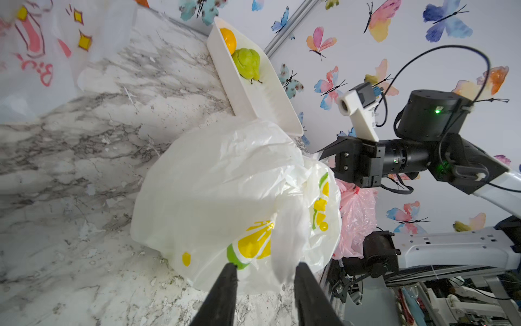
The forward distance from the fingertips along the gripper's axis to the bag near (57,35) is 170 mm.
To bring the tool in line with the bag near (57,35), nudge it left.
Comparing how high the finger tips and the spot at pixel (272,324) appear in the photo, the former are higher.
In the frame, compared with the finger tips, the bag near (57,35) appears higher.
